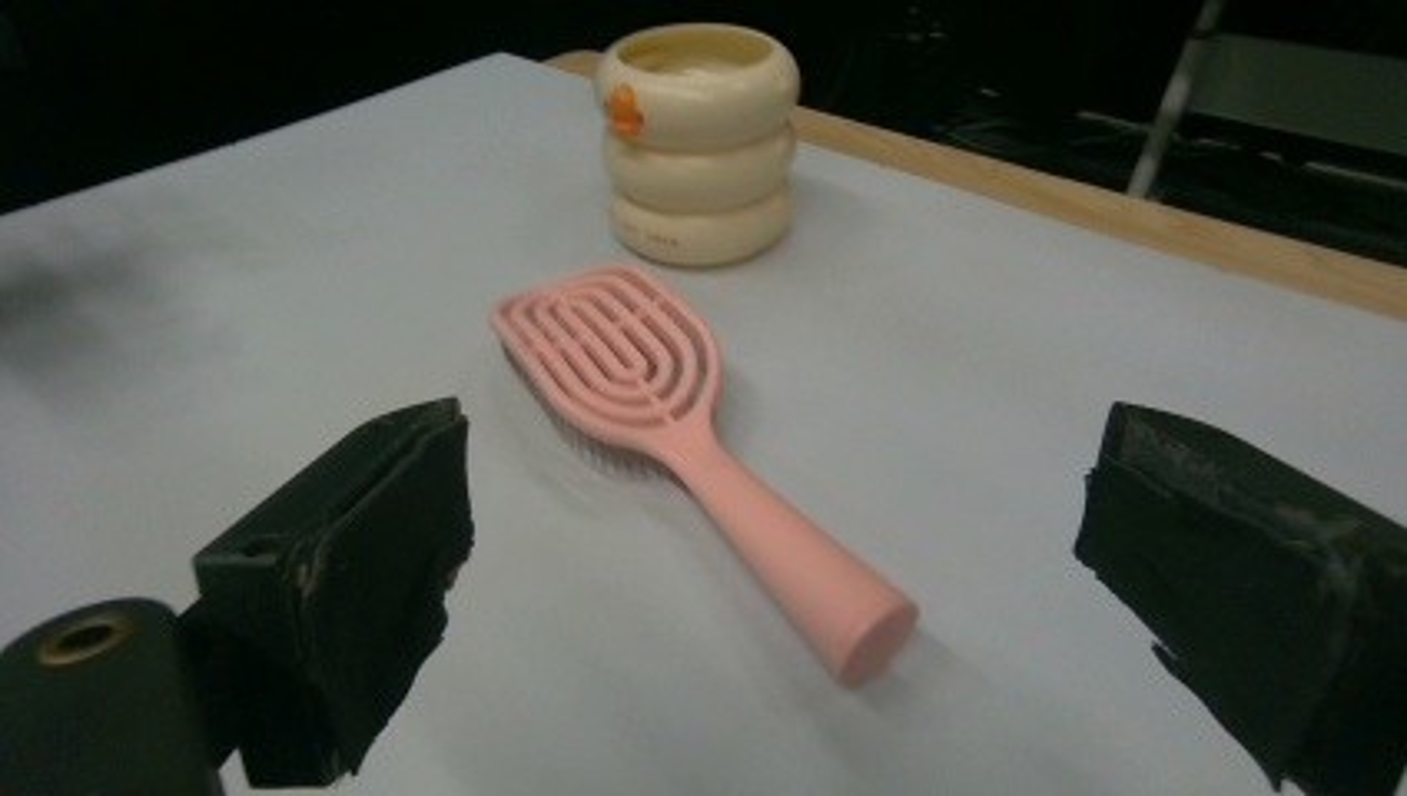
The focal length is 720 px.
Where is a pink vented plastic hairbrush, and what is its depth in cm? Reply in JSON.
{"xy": [612, 349], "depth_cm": 29.5}
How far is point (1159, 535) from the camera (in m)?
0.078
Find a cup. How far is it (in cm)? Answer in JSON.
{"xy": [695, 84], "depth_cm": 32.3}
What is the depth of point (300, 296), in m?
0.379
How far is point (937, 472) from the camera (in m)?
0.278
